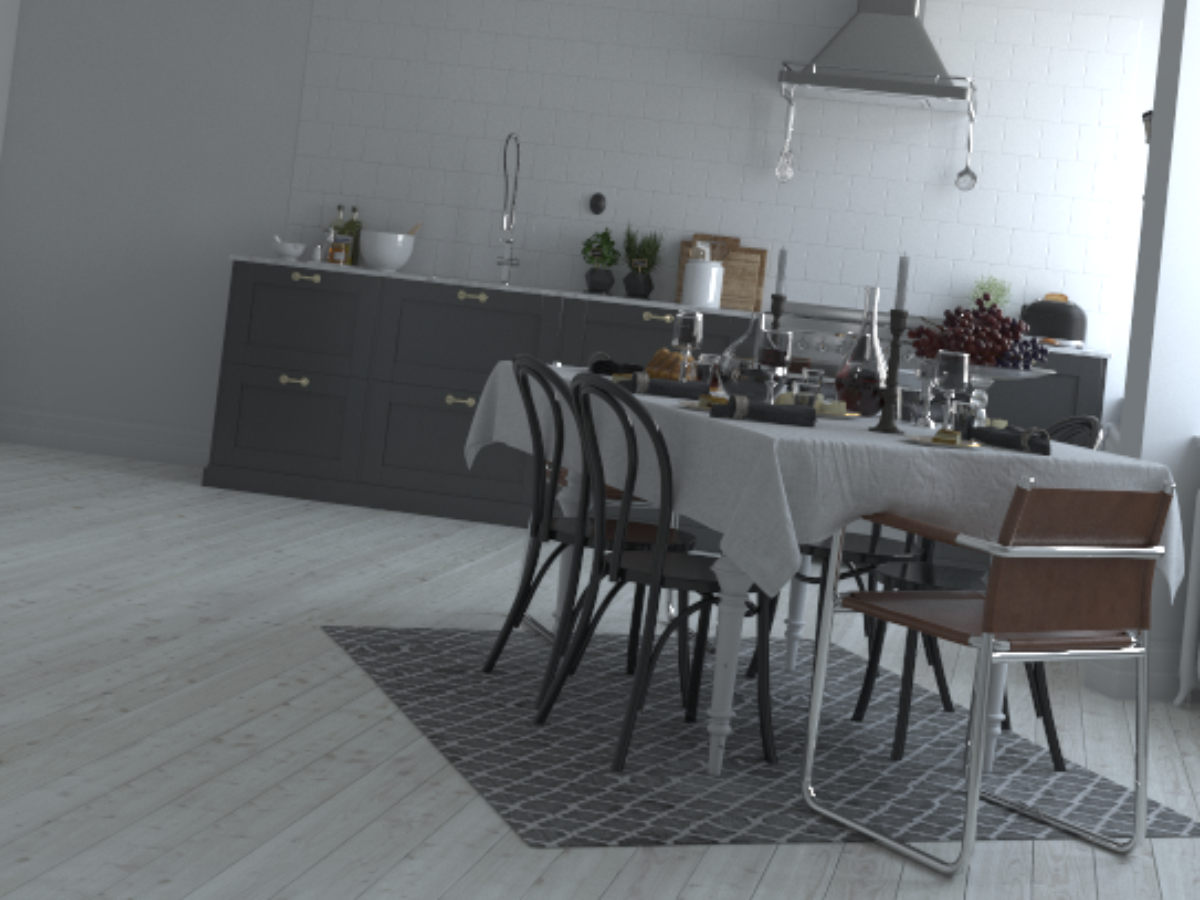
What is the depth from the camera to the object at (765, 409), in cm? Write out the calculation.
Edges: (701, 403), (816, 414)
Real span across the line of sight ≈ 27.3 cm
Span in the image = √((816 − 701)² + (414 − 403)²) = 116 px
Focal length ≈ 1960 px
Depth = focal length × real span ÷ span in the image = 1960 × 27.3 ÷ 116 = 461.3 cm
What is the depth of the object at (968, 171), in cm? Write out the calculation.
Edges: (971, 118), (971, 190)
Real span across the line of sight ≈ 32.7 cm
Span in the image = 190 − 118 = 72 px
Depth = focal length × real span ÷ span in the image = 1960 × 32.7 ÷ 72 = 890.2 cm
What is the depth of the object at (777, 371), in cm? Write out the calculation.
Edges: (776, 328), (772, 404)
Real span across the line of sight ≈ 19.0 cm
Span in the image = √((776 − 772)² + (404 − 328)²) = 76 px
Depth = focal length × real span ÷ span in the image = 1960 × 19.0 ÷ 76 = 490.0 cm
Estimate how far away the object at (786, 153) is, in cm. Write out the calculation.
Edges: (788, 101), (788, 182)
Real span across the line of sight ≈ 36.9 cm
Span in the image = 182 − 101 = 81 px
Depth = focal length × real span ÷ span in the image = 1960 × 36.9 ÷ 81 = 892.9 cm
